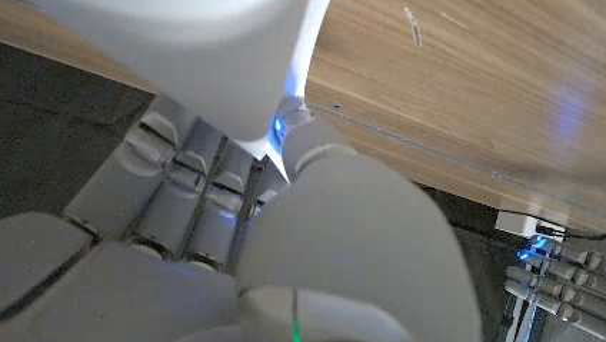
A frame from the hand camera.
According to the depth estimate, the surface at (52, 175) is 56.8 cm from the camera.
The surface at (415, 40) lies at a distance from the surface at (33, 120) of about 67.7 cm.
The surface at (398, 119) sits 36.0 cm from the camera.
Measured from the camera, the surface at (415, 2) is 17.0 cm away.
